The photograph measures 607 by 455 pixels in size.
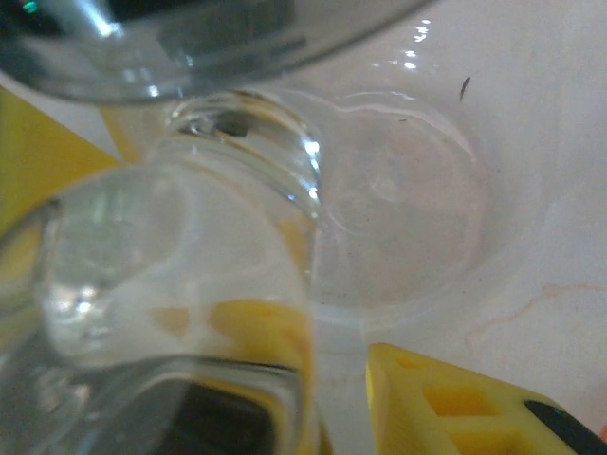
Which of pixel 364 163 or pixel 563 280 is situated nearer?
pixel 563 280

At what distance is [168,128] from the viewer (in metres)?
0.18

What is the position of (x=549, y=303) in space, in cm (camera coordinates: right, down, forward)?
(7.3, 2.2, 10.8)

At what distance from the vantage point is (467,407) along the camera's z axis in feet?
0.23

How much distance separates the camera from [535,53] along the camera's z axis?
0.462ft

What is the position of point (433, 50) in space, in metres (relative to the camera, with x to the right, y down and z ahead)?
(0.055, -0.073, 0.153)

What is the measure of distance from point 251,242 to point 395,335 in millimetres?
63

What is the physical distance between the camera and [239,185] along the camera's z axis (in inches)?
6.14

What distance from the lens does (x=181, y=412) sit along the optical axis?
0.06 m

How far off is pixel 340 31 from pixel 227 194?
9.2cm

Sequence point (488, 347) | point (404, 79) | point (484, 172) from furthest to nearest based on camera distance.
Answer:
point (404, 79) > point (484, 172) > point (488, 347)

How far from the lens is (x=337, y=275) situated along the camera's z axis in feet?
0.42

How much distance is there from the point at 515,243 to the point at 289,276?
0.245 feet

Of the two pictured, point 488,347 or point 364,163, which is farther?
point 364,163

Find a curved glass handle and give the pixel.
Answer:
[190, 266]

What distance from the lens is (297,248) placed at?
0.14 meters

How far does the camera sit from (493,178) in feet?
0.41

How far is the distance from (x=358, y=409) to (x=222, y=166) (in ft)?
0.36
